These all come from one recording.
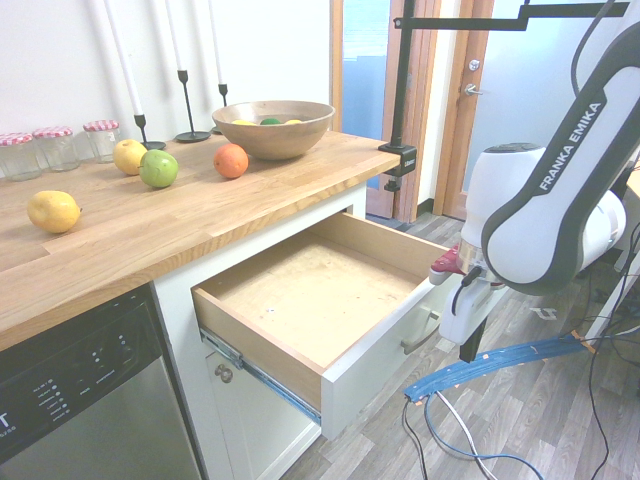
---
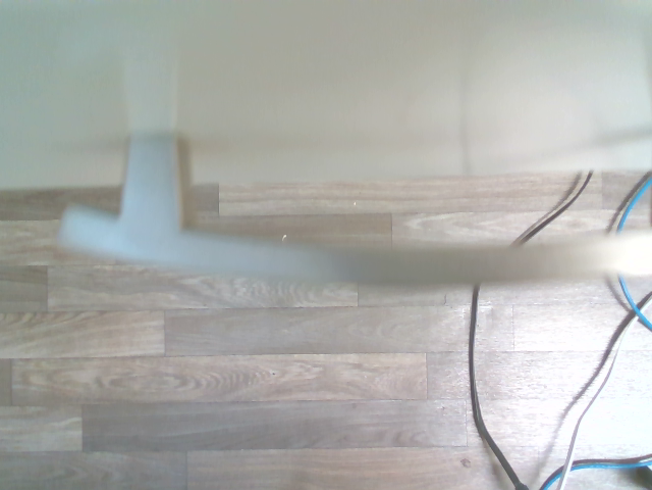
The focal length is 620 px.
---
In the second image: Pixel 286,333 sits 888 mm from the camera.
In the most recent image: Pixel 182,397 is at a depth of 892 mm.
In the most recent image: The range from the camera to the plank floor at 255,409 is 889 mm.
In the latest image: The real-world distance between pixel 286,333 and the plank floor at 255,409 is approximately 117 mm.
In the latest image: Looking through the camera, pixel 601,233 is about 877 mm away.
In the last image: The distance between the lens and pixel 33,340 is 898 mm.
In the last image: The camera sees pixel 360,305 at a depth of 885 mm.
